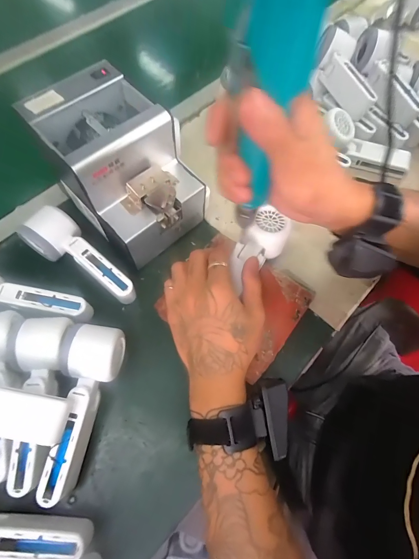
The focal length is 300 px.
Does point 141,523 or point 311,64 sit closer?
point 311,64

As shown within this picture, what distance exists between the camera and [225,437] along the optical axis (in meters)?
0.256

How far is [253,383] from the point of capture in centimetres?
31.2

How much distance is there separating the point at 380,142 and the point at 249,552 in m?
0.542

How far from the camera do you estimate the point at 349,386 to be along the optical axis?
1.510 ft

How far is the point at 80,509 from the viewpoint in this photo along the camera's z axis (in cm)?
29.6

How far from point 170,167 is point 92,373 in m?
0.256

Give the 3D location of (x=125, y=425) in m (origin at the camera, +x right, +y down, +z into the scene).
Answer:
(-0.093, 0.161, 0.328)

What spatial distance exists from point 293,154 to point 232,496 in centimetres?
27.0

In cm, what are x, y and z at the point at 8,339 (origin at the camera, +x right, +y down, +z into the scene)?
(-21.4, 6.4, 31.6)

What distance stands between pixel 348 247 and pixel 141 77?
2.943 feet

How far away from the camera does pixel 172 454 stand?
341 millimetres

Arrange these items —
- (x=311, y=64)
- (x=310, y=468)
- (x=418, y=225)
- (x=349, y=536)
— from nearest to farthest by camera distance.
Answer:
(x=311, y=64) < (x=418, y=225) < (x=349, y=536) < (x=310, y=468)

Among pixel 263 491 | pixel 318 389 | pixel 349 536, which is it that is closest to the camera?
pixel 263 491

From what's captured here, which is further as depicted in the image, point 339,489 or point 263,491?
point 339,489

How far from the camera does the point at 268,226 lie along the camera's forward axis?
0.353 meters

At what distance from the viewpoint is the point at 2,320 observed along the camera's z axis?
0.325 meters

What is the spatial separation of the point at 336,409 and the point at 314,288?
7.77 inches

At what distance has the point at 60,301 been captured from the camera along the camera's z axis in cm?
34.1

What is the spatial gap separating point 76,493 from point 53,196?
0.380 metres

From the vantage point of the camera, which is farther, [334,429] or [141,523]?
[334,429]

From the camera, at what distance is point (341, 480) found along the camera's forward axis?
0.373 meters

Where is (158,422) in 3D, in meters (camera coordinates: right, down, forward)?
(-0.058, 0.164, 0.340)
